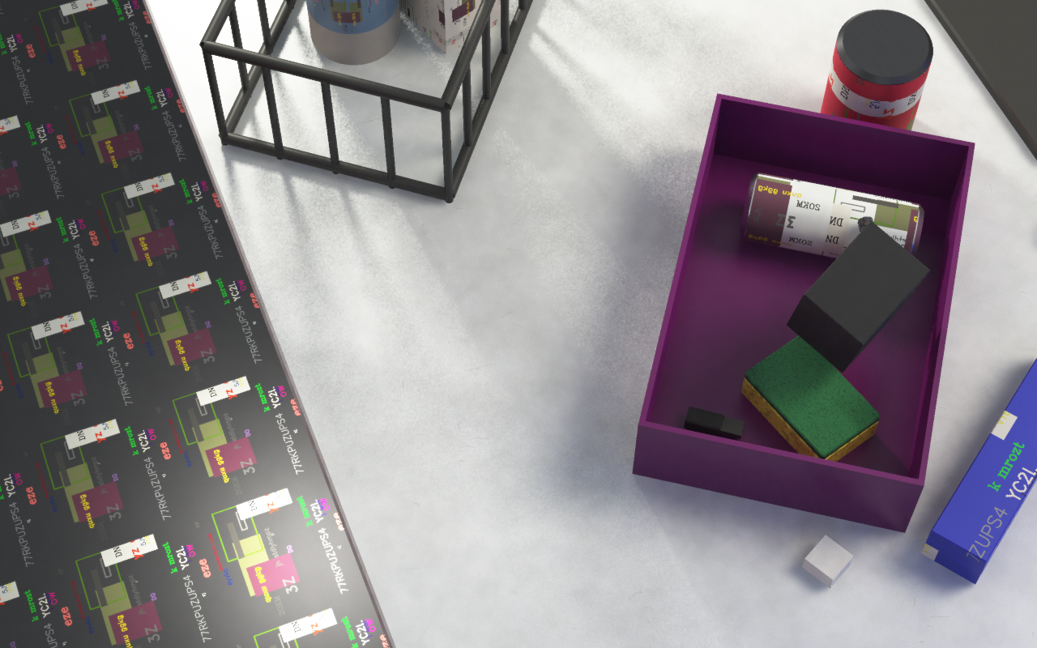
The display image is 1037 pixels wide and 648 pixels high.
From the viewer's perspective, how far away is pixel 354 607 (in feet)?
7.48

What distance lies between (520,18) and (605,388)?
354mm

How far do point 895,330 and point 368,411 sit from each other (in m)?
0.40

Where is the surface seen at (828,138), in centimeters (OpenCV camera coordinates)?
(24.1, -14.5, 152.1)

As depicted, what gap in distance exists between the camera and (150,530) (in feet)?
7.64

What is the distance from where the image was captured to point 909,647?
135.7 cm

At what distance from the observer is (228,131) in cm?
157.2

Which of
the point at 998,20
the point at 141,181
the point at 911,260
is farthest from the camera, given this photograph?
the point at 141,181

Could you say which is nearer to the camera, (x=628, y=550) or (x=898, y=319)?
(x=628, y=550)

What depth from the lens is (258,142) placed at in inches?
61.63

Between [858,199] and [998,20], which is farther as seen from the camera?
[998,20]

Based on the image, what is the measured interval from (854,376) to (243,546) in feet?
3.46

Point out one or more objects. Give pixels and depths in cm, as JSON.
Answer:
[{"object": "box", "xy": [856, 296], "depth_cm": 134.9}, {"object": "block", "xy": [827, 561], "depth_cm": 137.5}]

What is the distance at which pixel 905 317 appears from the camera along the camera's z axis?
1.49 m

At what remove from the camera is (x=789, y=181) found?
58.97 inches

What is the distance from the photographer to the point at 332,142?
1528 millimetres

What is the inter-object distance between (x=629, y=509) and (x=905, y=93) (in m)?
0.39

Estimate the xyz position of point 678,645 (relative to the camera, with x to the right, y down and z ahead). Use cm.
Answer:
(11.1, 22.4, 135.7)
